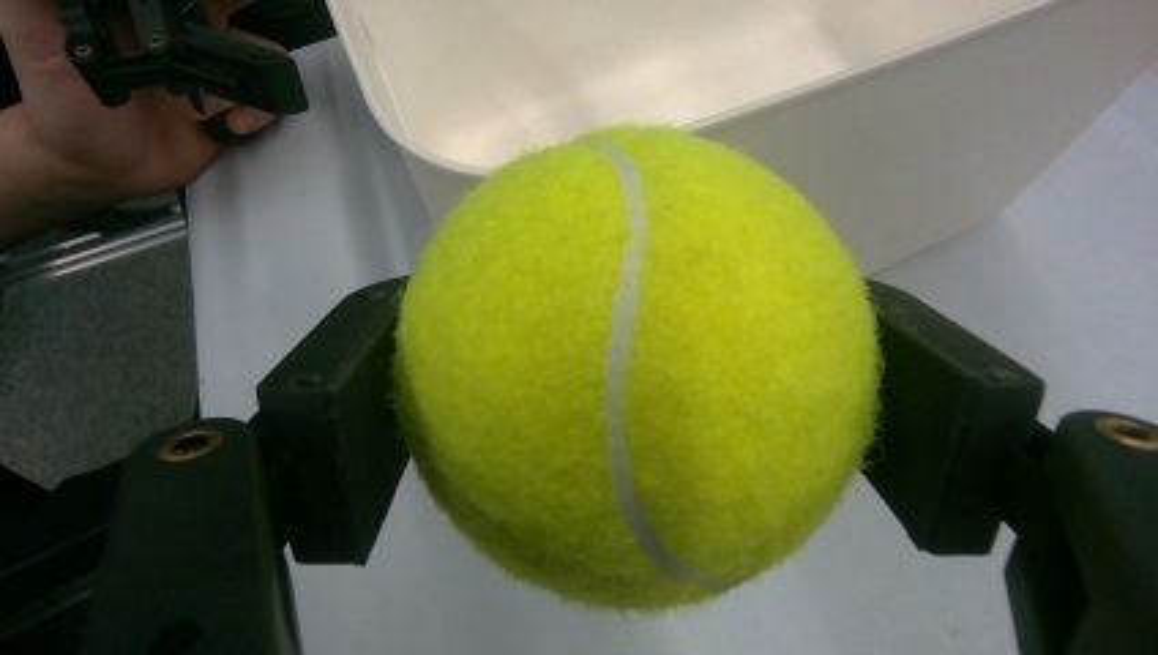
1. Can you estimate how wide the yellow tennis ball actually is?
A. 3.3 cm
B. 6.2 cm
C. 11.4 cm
B
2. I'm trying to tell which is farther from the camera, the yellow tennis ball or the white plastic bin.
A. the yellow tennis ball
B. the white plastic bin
B
